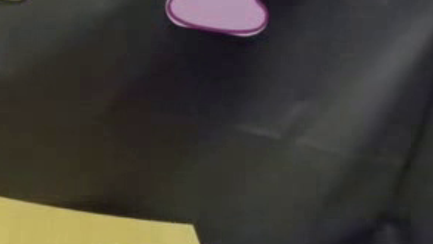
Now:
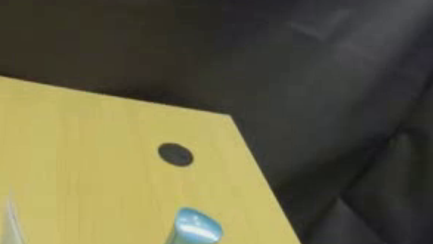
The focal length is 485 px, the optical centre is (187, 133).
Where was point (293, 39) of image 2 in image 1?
[245, 139]
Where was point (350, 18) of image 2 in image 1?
[305, 111]
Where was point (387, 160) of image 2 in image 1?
out of view
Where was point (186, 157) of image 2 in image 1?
out of view
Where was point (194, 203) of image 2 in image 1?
out of view
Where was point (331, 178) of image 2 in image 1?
out of view
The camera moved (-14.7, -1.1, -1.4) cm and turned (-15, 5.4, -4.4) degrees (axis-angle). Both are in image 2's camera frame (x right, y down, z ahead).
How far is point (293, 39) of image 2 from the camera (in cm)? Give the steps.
In image 1: (245, 139)
Lens distortion: too large to triangulate
Depth by eye ≈ 77.3 cm
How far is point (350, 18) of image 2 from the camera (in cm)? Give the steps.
In image 1: (305, 111)
Lens distortion: too large to triangulate
Depth by eye ≈ 77.3 cm
